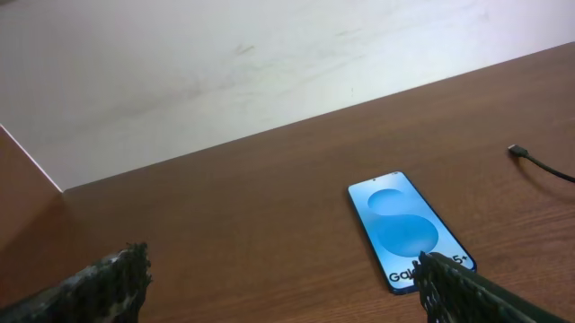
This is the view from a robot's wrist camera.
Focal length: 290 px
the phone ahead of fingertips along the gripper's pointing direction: 16.1 centimetres
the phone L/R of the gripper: right
